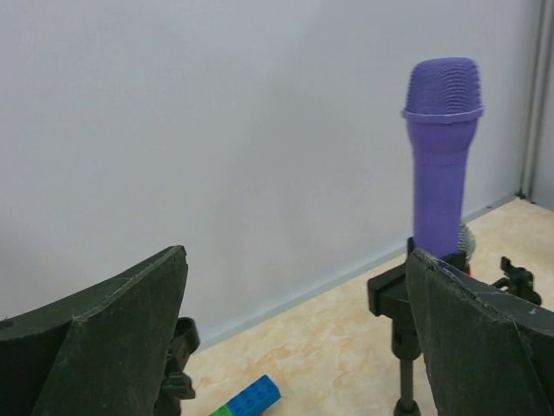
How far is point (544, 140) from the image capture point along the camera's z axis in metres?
0.806

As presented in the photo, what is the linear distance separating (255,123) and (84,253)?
0.310 meters

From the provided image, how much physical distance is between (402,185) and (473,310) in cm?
68.0

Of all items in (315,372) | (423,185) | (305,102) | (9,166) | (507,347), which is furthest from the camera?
(305,102)

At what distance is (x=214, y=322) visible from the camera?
0.676 meters

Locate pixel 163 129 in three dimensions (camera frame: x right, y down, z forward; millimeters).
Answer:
(-156, -108, 524)

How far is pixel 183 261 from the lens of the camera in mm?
150

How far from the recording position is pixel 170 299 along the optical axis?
0.437 ft

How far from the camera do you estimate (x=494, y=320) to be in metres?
0.080

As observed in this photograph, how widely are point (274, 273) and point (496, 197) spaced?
568mm

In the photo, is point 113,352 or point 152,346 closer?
point 113,352

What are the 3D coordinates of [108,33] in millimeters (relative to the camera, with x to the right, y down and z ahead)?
(-203, -211, 463)

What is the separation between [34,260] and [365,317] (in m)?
0.500

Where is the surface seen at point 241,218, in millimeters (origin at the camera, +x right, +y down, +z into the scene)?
(-58, 17, 624)

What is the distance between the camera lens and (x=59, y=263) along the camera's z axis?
0.533m

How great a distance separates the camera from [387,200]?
28.98 inches

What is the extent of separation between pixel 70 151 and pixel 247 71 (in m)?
0.258

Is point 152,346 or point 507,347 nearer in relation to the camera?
point 507,347

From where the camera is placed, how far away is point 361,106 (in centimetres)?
63.3

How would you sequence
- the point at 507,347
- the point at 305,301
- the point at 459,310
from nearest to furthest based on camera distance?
the point at 507,347, the point at 459,310, the point at 305,301

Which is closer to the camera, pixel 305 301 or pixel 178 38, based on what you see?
pixel 178 38

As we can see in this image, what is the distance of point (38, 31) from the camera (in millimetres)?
437

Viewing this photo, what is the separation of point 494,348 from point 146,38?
51.4 cm
